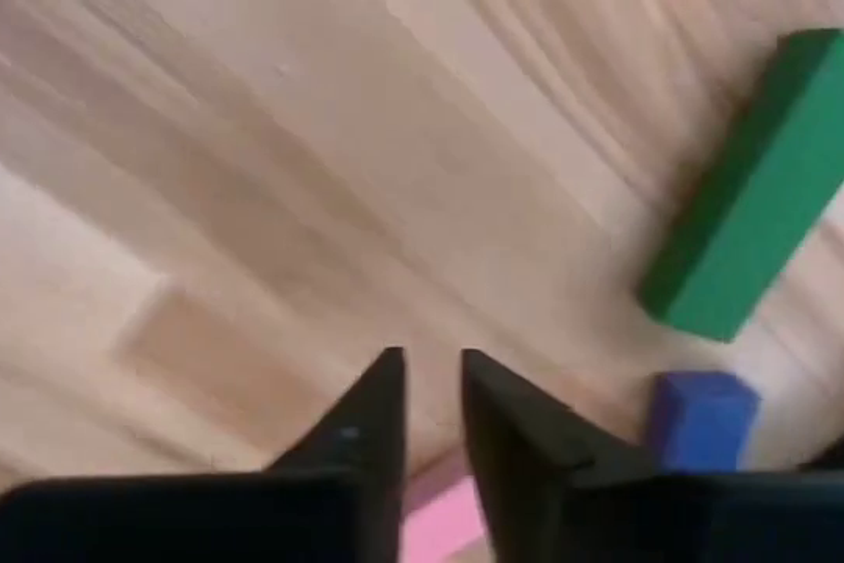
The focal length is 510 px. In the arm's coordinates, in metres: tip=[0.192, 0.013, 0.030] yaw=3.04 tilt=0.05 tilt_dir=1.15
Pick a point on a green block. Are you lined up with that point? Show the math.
Green block: at (761, 180)
Going straight down, the gripper lands at: (435, 287)
Offset right in the image ~ 0.079 m
Offset up in the image ~ 0.034 m
Image right, in the arm's axes = (cos(yaw), sin(yaw)) = (cos(3.04), sin(3.04)) = (-0.995, 0.101)
Image up, in the arm's axes = (-sin(yaw), cos(yaw)) = (-0.101, -0.995)
Move = offset right * image right + offset up * image up = 0.079 * (-0.995, 0.101) + 0.034 * (-0.101, -0.995) = (-0.082, -0.026) m
New position = tip + move = (0.192, 0.013) + (-0.082, -0.026) = (0.110, -0.013) m
Length of the move = sqrt((-0.082)**2 + (-0.026)**2) = 0.086 m
Lined up (within 0.02 m)? 0.086 >= 0.02, so no
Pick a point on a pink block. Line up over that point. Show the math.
Pink block: at (441, 524)
Going straight down, the gripper lands at: (435, 287)
Offset right in the image ~ 0.005 m
Offset up in the image ~ -0.088 m
Image right, in the arm's axes = (cos(yaw), sin(yaw)) = (cos(3.04), sin(3.04)) = (-0.995, 0.101)
Image up, in the arm's axes = (-sin(yaw), cos(yaw)) = (-0.101, -0.995)
Move = offset right * image right + offset up * image up = 0.005 * (-0.995, 0.101) + (-0.088) * (-0.101, -0.995) = (0.004, 0.088) m
New position = tip + move = (0.192, 0.013) + (0.004, 0.088) = (0.196, 0.101) m
Length of the move = sqrt(0.004**2 + 0.088**2) = 0.088 m
Lined up before moving (within 0.02 m)? 0.088 >= 0.02, so no
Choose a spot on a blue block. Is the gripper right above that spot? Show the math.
Blue block: at (699, 421)
Going straight down, the gripper lands at: (435, 287)
Offset right in the image ~ 0.083 m
Offset up in the image ~ -0.041 m
Image right, in the arm's axes = (cos(yaw), sin(yaw)) = (cos(3.04), sin(3.04)) = (-0.995, 0.101)
Image up, in the arm's axes = (-sin(yaw), cos(yaw)) = (-0.101, -0.995)
Move = offset right * image right + offset up * image up = 0.083 * (-0.995, 0.101) + (-0.041) * (-0.101, -0.995) = (-0.078, 0.049) m
New position = tip + move = (0.192, 0.013) + (-0.078, 0.049) = (0.114, 0.062) m
Length of the move = sqrt((-0.078)**2 + 0.049**2) = 0.092 m
Lined up (within 0.02 m)? 0.092 >= 0.02, so no
